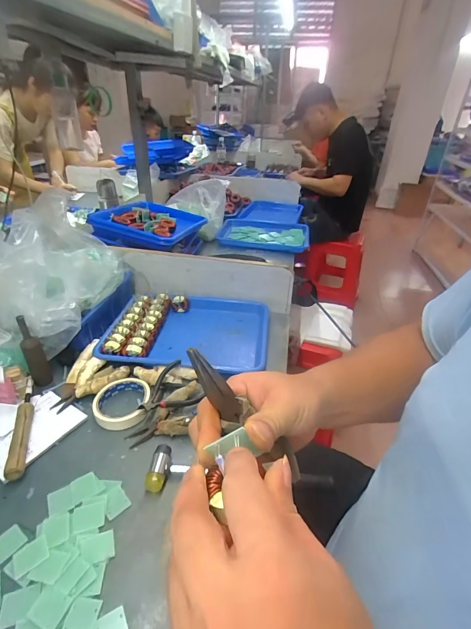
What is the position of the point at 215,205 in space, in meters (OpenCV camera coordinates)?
(-0.077, -0.417, 1.271)

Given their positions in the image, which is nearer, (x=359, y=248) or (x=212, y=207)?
(x=212, y=207)

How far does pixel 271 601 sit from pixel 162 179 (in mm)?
1600

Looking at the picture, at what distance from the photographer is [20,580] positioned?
1.166 ft

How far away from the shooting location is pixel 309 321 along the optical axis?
1195mm

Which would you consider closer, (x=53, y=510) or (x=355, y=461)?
(x=53, y=510)

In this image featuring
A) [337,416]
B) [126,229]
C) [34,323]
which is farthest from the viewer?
[126,229]

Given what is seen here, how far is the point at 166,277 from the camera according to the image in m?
0.836

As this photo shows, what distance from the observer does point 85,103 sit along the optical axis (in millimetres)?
1693

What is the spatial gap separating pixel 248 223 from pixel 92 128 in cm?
133.0

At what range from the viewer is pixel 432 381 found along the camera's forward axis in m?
0.287

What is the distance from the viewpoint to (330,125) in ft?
6.382

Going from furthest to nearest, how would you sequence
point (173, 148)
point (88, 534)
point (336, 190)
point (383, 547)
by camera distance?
point (336, 190), point (173, 148), point (88, 534), point (383, 547)

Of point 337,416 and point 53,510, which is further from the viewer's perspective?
point 53,510

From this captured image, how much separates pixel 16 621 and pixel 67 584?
49 millimetres

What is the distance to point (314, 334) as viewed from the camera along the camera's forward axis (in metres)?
1.174

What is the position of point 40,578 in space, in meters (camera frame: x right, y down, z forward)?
(-0.208, 0.281, 0.355)

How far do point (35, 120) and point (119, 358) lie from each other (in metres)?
1.623

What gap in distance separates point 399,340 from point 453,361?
135 mm

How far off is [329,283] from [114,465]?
2.338 metres

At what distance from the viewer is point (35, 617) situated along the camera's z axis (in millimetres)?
330

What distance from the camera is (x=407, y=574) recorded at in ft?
0.797

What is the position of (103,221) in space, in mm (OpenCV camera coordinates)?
(-353, -248, 892)
